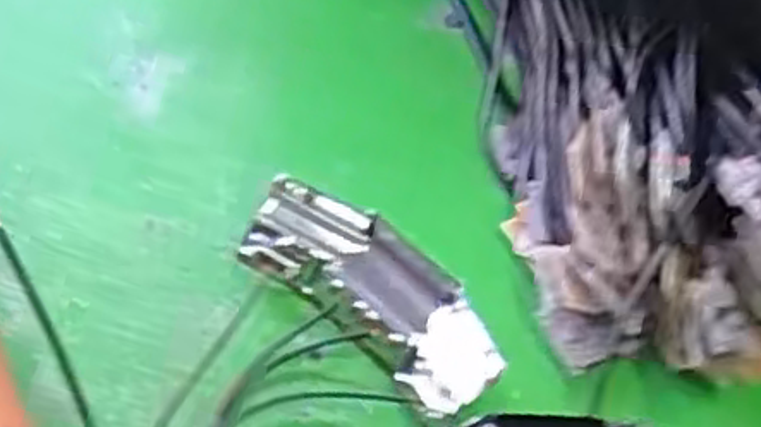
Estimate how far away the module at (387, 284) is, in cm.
37.2
